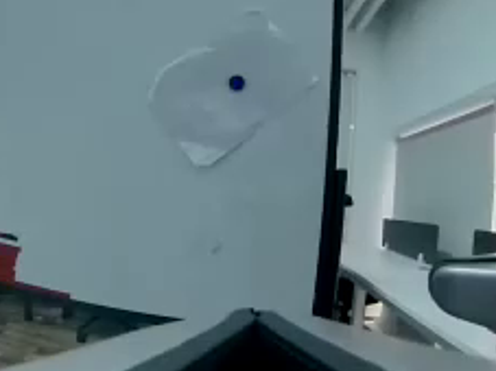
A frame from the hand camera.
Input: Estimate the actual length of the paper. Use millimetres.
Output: 306 millimetres
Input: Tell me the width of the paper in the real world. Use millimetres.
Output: 197 millimetres
